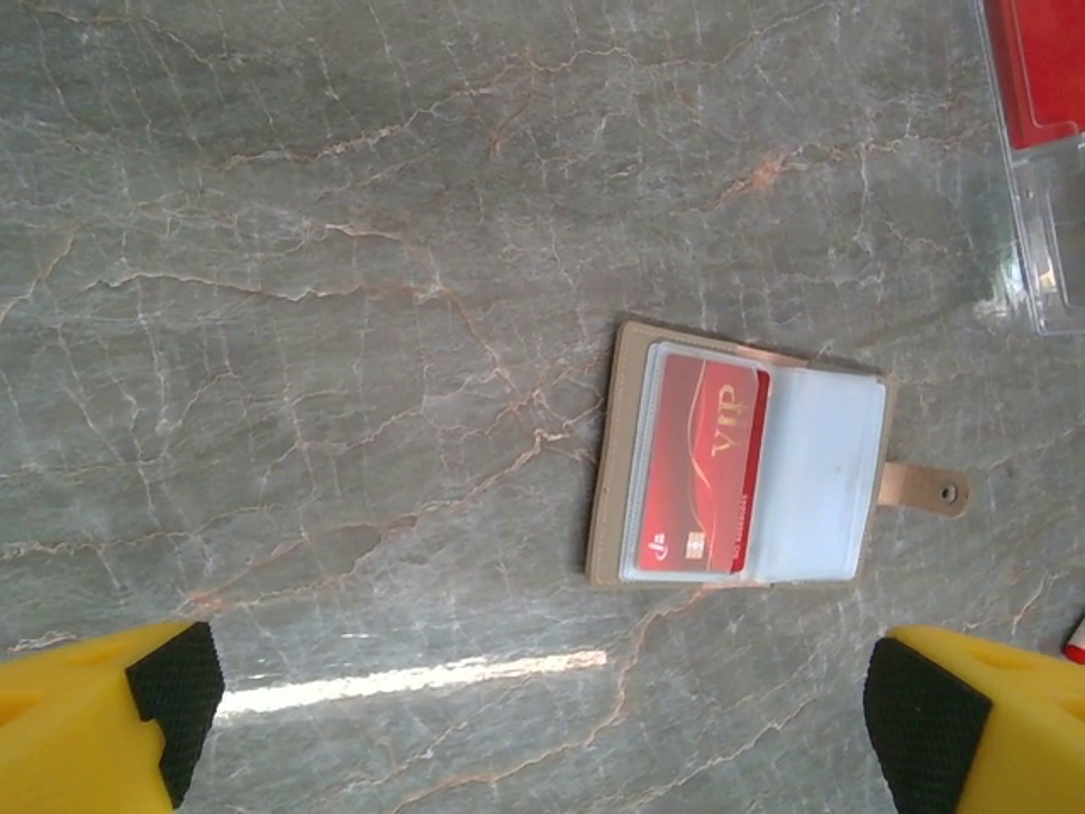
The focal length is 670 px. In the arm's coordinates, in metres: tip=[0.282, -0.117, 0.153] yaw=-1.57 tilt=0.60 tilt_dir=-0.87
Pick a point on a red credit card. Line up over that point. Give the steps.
Red credit card: pixel (714, 402)
Spot straight below the gripper: (346, 486)
Error right in the picture: about 0.144 m
Error up in the picture: about 0.023 m
Picture right, in the arm's axes = (cos(yaw), sin(yaw)) = (cos(-1.57), sin(-1.57)) = (0.001, -1.000)
Picture up, in the arm's axes = (-sin(yaw), cos(yaw)) = (1.000, 0.001)
Move = error right * picture right + error up * picture up = 0.144 * (0.001, -1.000) + 0.023 * (1.000, 0.001) = (0.023, -0.144) m
Target = tip + move = (0.282, -0.117) + (0.023, -0.144) = (0.305, -0.261) m
Distance to move = sqrt(0.023^2 + (-0.144)^2) = 0.146 m
Lined up before moving (within 0.02 m)? 0.146 >= 0.02, so no
